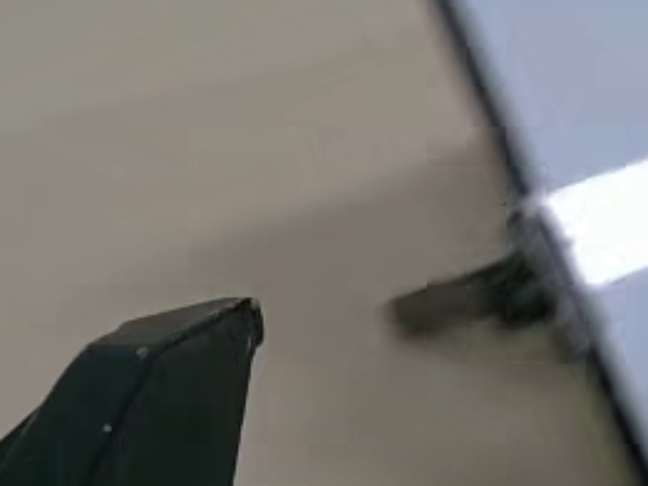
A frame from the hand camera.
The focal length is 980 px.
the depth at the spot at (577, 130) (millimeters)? 212 mm.
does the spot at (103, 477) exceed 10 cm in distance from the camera Nope.
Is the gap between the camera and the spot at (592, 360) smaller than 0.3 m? Yep.
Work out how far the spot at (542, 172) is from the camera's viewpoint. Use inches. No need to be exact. 8 in.
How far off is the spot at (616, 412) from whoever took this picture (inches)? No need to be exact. 8 in.
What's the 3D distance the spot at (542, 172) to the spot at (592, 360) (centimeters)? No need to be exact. 4 cm.
